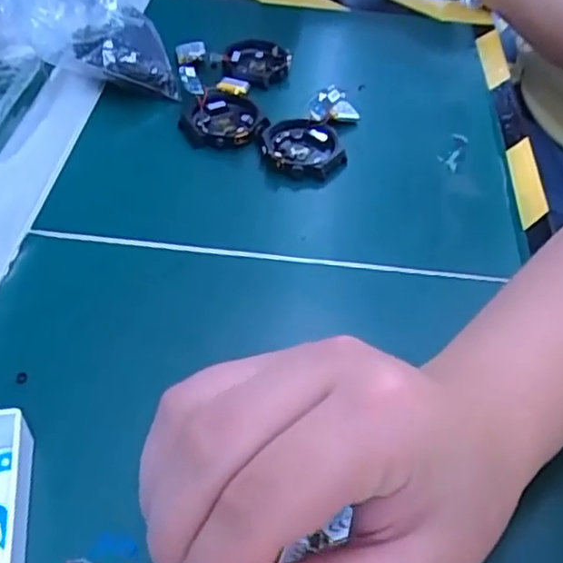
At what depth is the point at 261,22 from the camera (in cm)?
54.8

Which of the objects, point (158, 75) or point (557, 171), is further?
point (557, 171)

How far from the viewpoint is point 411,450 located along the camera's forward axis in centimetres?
15.8

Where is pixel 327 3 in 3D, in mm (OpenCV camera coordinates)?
(40, -241, 536)

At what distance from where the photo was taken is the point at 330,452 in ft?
0.502

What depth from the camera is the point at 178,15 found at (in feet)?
1.826

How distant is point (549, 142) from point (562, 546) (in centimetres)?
50.4

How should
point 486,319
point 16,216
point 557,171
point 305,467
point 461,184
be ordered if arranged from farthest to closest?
point 557,171 → point 461,184 → point 16,216 → point 486,319 → point 305,467

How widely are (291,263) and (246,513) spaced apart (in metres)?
0.216

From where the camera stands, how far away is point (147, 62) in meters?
0.426

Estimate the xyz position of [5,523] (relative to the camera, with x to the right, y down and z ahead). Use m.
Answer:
(-0.104, 0.091, 0.255)

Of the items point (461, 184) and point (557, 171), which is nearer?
point (461, 184)

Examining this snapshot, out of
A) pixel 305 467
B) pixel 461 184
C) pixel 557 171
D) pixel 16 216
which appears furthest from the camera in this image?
pixel 557 171

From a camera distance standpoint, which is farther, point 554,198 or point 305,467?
point 554,198

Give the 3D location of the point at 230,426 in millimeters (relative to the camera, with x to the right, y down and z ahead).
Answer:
(-12, 34, 157)

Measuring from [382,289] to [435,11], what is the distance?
1.087ft

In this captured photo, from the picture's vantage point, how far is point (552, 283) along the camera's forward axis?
27.8 cm

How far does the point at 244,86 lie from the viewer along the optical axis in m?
0.442

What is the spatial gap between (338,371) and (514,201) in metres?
0.273

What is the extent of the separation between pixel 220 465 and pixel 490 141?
34.7 centimetres

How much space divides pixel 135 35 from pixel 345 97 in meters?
0.150

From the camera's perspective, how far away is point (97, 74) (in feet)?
1.402

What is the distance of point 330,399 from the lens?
0.526 feet
